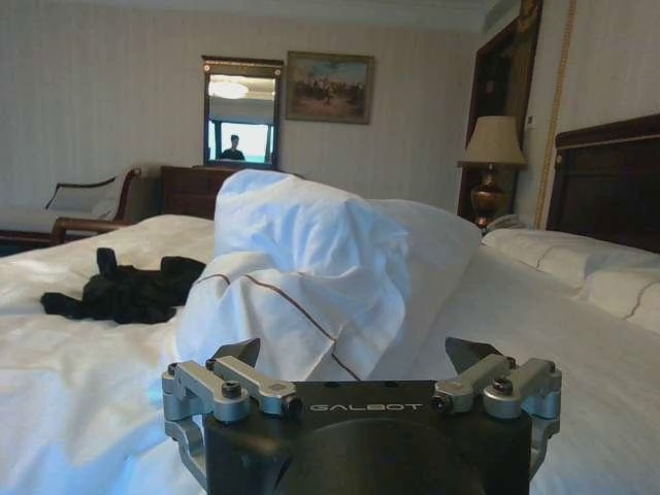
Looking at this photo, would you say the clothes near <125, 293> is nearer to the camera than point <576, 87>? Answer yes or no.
yes
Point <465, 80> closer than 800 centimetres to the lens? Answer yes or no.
yes
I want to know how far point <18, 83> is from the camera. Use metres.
It's 3.753 metres away.
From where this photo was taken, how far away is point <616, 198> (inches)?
Roughly 69.2 inches.
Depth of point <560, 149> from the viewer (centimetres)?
Depth: 214.8 centimetres.
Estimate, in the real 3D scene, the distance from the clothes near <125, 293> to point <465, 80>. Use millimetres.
It's about 3835 millimetres.
